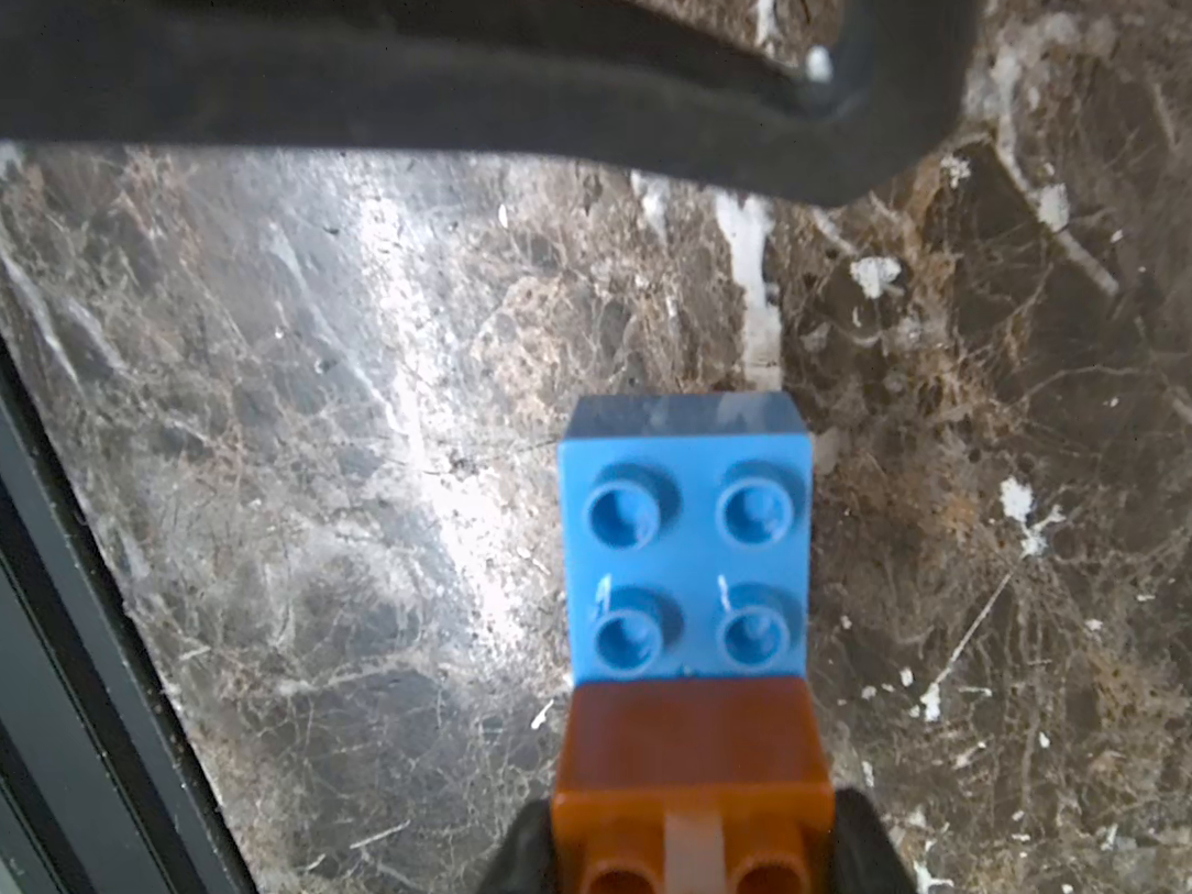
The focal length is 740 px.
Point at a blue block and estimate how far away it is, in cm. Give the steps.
Position in the image: (686, 477)
Opposite edges: (564, 540), (808, 533)
Size in pixels = √((808 − 564)² + (540 − 533)²) = 244 px
True size ≈ 3.1 cm
Depth = focal length × true size / size in pixels = 740 × 3.1 / 244 = 9.4 cm
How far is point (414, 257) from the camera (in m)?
0.158
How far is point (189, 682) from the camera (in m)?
0.188
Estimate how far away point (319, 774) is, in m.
0.197
